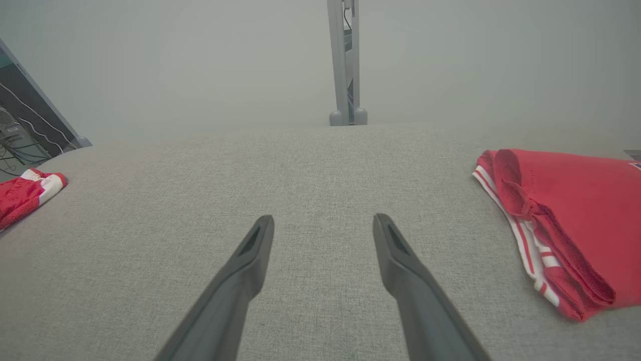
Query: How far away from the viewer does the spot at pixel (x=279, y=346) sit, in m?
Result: 0.183 metres
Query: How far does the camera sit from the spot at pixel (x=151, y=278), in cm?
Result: 23.6 centimetres
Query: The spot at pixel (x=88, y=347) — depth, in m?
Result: 0.198 metres
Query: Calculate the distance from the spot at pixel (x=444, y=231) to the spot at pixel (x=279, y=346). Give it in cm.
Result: 17.7 centimetres
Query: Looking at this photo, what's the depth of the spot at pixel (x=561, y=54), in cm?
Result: 61.1 centimetres
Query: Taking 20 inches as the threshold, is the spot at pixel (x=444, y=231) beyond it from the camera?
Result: no
